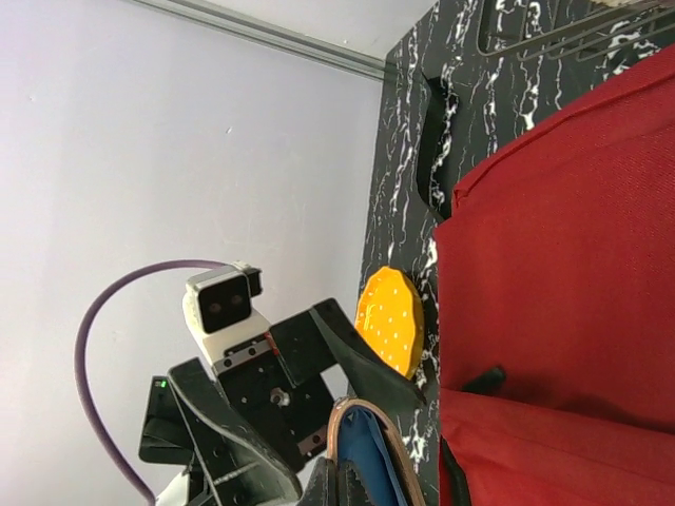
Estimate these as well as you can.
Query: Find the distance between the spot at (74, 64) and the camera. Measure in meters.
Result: Around 0.606 m.
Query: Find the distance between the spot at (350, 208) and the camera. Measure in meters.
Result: Around 0.813 m.
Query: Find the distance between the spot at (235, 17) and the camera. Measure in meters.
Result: Around 0.660 m.
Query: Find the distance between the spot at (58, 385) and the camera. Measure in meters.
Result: Around 0.712 m.
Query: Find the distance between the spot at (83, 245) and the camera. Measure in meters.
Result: Around 0.668 m.
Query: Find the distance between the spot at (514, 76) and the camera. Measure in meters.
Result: Around 0.410 m.
